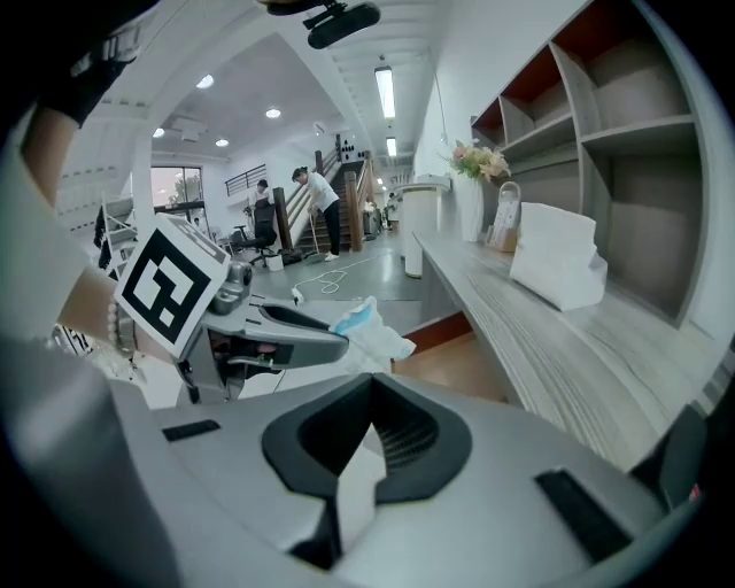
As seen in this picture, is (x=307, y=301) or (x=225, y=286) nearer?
(x=225, y=286)

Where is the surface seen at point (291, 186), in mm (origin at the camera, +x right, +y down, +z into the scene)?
(-1590, -2104, 2969)

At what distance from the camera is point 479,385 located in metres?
0.21

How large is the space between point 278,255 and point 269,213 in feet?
3.13

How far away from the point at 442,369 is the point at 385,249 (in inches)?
102.78

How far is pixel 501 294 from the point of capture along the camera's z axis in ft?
0.56

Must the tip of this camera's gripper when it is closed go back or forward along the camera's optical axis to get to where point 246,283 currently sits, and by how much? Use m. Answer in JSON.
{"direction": "forward", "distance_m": 0.032}

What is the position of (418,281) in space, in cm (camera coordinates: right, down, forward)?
(38.7, -8.7, 139.3)

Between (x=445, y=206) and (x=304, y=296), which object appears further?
(x=445, y=206)

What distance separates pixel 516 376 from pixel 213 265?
19.6cm

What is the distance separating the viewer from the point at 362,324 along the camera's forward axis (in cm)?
17.6

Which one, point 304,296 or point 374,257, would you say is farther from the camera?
point 374,257

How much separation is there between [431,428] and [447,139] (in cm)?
204.5

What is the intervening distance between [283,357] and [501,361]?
0.519ft

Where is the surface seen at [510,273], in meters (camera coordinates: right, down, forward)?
(0.199, -0.027, 0.210)

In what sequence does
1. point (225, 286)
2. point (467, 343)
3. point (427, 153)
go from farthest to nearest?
point (427, 153)
point (467, 343)
point (225, 286)

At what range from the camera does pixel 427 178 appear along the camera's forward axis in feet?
3.65

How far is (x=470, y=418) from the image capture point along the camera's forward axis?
5.1cm

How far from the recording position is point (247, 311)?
12.2 cm

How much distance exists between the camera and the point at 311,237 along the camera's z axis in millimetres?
3268

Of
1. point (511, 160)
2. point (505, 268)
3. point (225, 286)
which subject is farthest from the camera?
point (511, 160)

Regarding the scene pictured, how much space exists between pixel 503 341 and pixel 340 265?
2057mm

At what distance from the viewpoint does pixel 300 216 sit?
10.775 ft

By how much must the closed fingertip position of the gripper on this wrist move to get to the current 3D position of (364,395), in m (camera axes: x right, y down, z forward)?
(0.003, 0.002, -0.021)

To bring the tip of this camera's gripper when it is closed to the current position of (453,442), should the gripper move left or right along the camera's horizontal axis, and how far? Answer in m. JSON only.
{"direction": "right", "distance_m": 0.033}

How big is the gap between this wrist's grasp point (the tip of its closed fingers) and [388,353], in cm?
7.8

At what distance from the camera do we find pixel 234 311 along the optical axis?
10.9 cm
